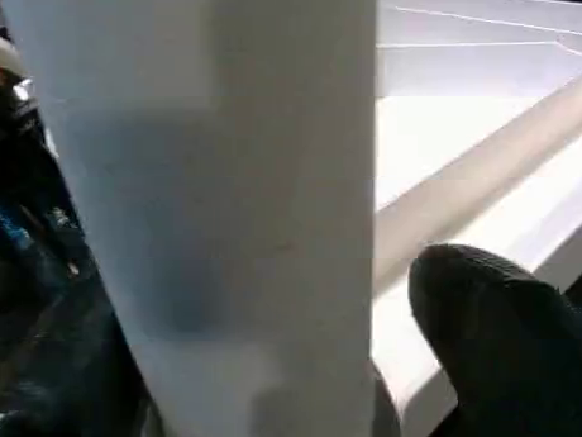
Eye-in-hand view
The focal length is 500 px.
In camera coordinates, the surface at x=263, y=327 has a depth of 2in.
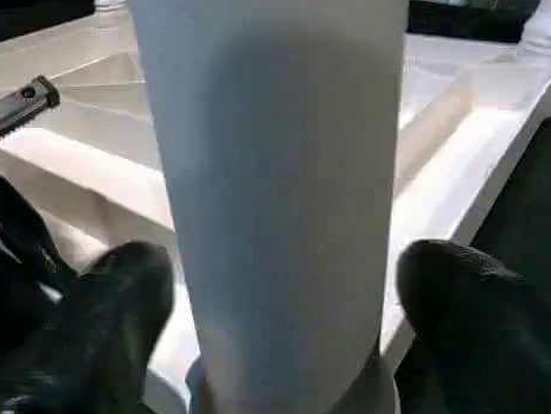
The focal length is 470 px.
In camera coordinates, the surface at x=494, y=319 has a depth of 3in.
